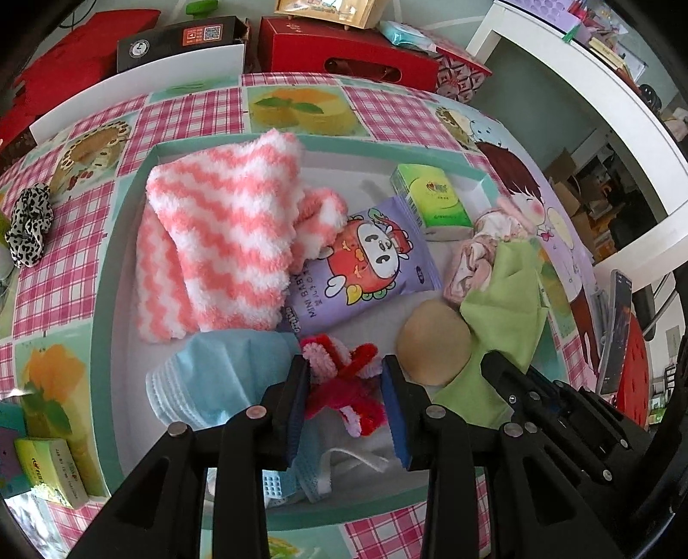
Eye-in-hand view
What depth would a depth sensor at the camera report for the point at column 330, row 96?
24.2 cm

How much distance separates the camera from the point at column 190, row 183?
11.3 cm

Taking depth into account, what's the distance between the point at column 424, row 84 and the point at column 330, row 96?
30.1 cm

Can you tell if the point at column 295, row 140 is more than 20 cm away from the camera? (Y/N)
N

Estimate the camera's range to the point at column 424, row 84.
38.7 cm

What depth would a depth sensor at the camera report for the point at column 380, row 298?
13.5 cm

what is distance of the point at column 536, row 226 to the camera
24.9 cm

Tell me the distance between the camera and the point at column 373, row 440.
13.0 cm

